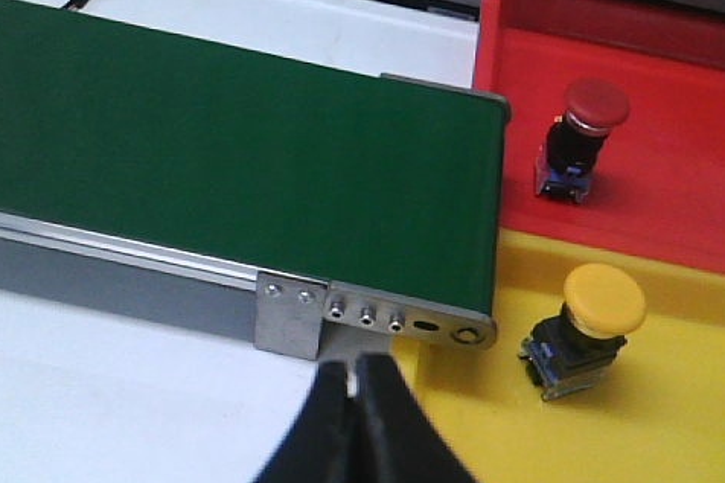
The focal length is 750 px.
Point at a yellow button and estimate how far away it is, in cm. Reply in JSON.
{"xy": [605, 299], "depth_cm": 34.6}
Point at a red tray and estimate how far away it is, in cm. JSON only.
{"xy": [719, 177], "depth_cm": 51.3}
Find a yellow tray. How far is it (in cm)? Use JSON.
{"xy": [686, 474], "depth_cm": 37.6}
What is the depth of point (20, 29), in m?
0.428
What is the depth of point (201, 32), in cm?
55.3
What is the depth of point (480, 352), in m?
0.409
